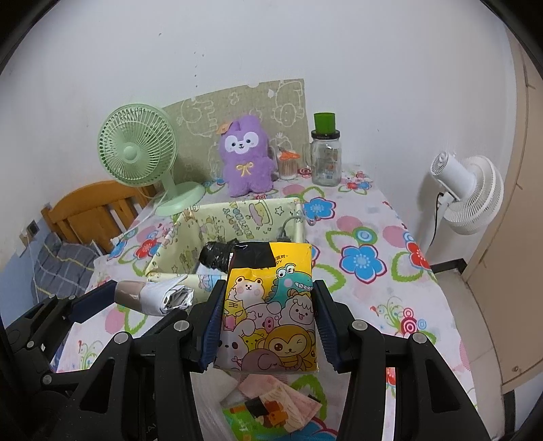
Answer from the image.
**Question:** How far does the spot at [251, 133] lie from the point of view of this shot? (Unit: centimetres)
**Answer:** Its depth is about 50.6cm.

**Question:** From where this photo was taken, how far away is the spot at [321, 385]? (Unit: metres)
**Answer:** Around 0.186m.

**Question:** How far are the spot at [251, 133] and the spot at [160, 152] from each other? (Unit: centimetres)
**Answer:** About 24.0cm, straight-line.

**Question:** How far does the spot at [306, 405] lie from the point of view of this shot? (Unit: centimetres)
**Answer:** I'd say 16.5cm.

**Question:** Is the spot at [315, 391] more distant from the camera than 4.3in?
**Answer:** Yes

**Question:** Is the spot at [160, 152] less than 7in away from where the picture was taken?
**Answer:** No

